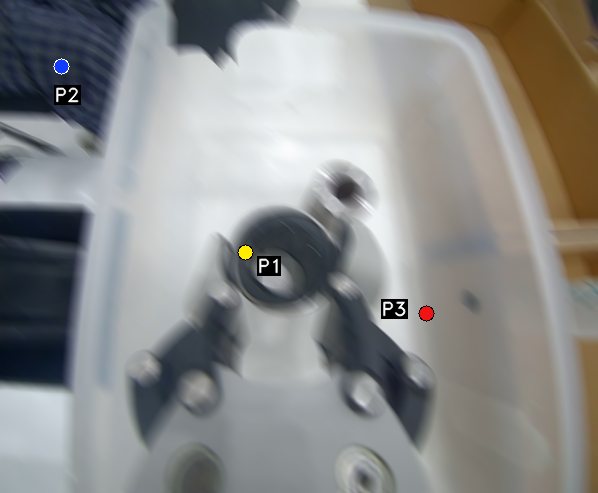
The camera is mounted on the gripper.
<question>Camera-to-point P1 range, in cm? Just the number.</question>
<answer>10.8</answer>
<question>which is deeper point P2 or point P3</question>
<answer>point P2</answer>
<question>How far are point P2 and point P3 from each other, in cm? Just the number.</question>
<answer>56.1</answer>
